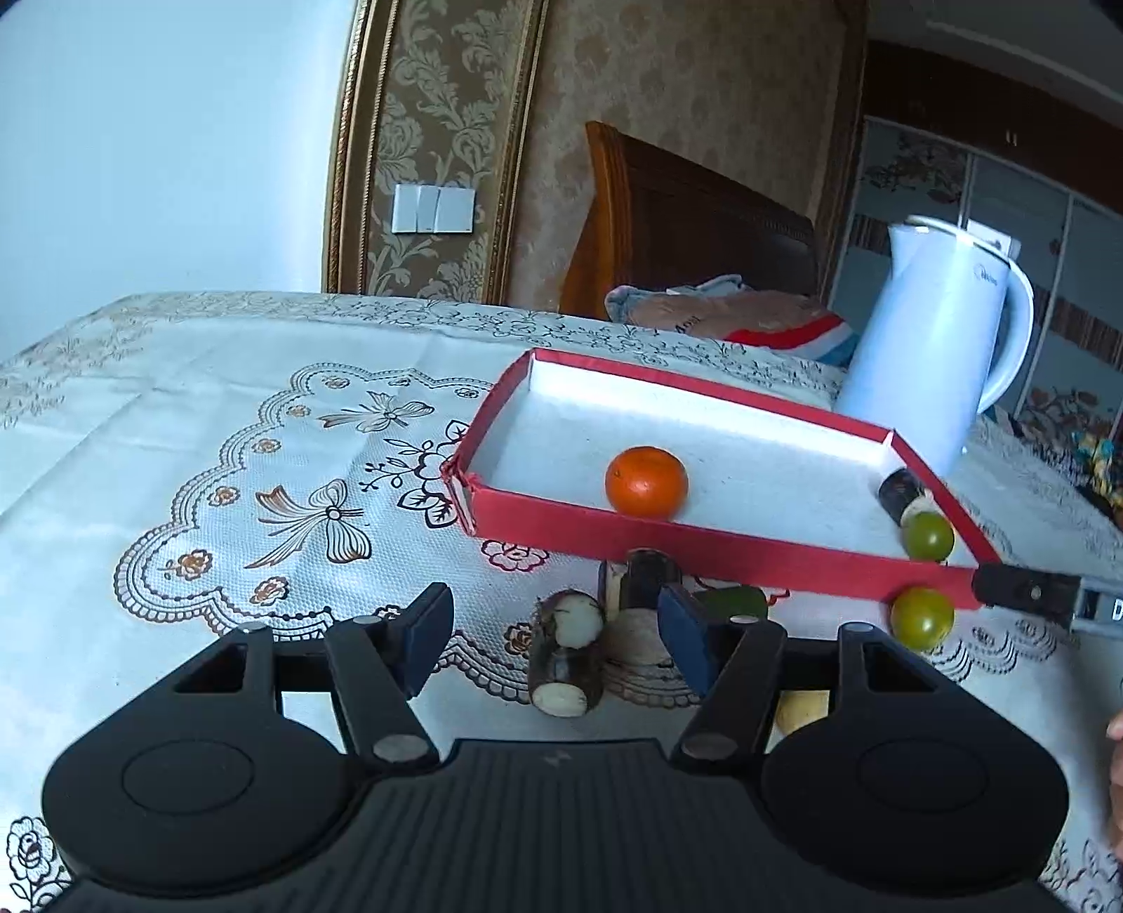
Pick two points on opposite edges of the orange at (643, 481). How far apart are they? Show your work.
Physical span ~ 4.3 cm
Endpoints: (605, 477), (688, 487)
Apparent span = sqrt((688 - 605)**2 + (487 - 477)**2) = 84 px
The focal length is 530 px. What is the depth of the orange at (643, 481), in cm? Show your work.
Distance = focal length * physical span / apparent span = 530 * 4.3 / 84 = 27.1 cm
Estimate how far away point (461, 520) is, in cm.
23.5
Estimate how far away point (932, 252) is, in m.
0.352
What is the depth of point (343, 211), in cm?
73.7
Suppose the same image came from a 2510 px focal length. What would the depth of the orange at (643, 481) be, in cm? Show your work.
Distance = focal length * physical span / apparent span = 2510 * 4.3 / 84 = 128.5 cm
